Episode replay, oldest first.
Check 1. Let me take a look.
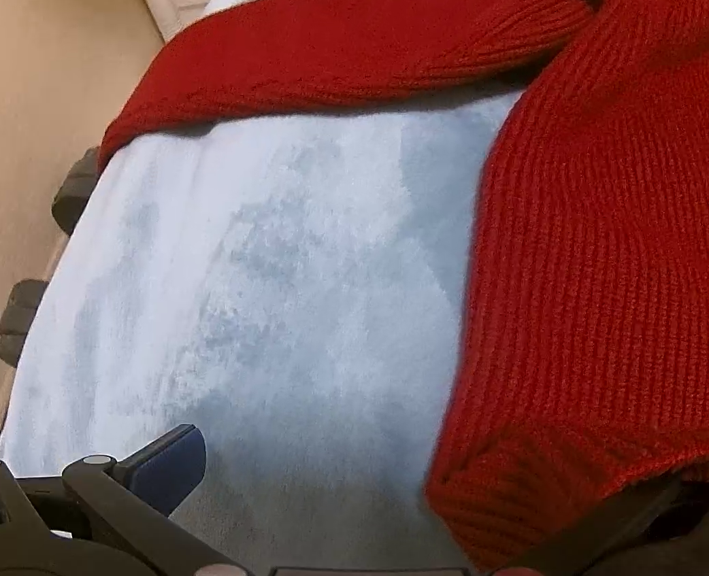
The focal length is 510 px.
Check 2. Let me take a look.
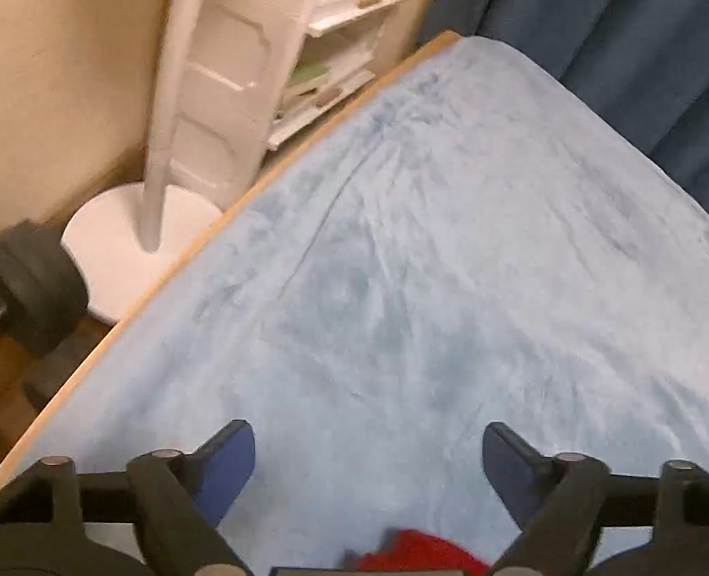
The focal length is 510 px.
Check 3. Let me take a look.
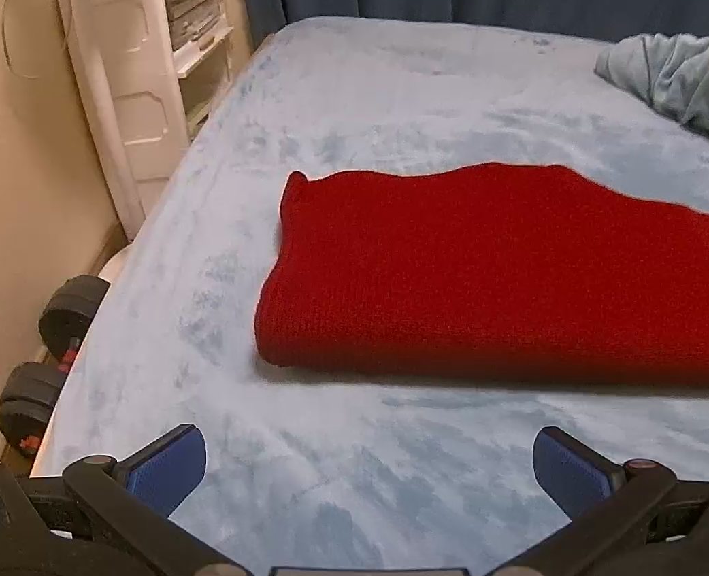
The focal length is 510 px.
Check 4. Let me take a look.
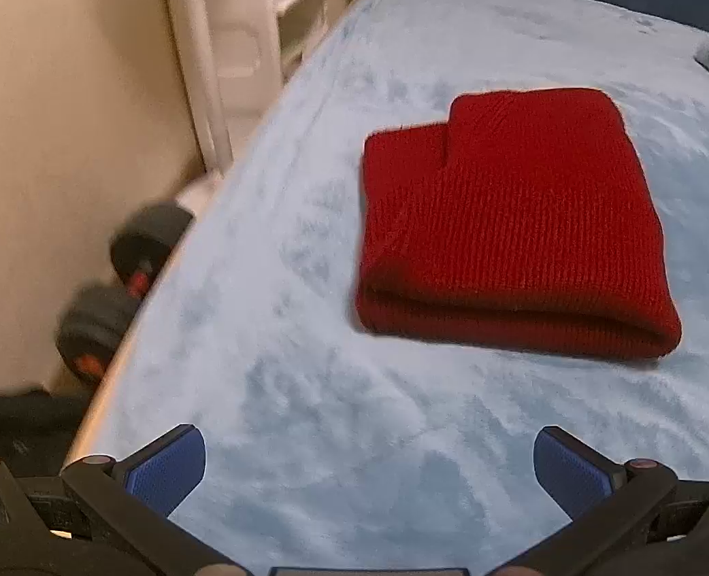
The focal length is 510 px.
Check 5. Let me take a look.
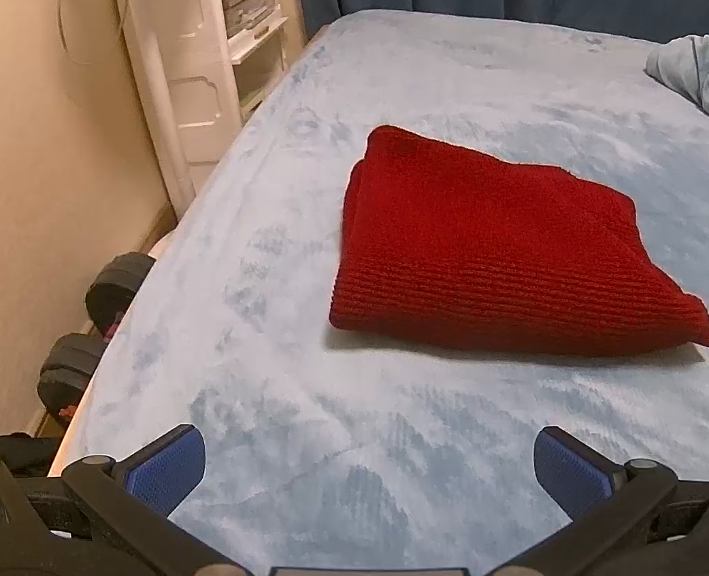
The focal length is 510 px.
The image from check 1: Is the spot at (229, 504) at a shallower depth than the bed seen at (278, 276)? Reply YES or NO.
YES
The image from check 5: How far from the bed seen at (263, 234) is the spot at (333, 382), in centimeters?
About 21.4cm.
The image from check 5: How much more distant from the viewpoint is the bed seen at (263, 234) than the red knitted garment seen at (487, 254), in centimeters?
Roughly 15.2cm farther from the camera.
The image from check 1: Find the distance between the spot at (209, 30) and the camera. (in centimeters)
Depth: 28.3cm.
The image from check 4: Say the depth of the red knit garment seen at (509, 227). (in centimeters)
That's 36.3cm.
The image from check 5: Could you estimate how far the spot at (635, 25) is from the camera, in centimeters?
The depth is 117.2cm.
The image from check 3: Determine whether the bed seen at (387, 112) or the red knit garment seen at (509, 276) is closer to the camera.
That's the red knit garment.
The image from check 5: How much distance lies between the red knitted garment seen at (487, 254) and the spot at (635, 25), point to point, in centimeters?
Somewhere around 129.6cm.
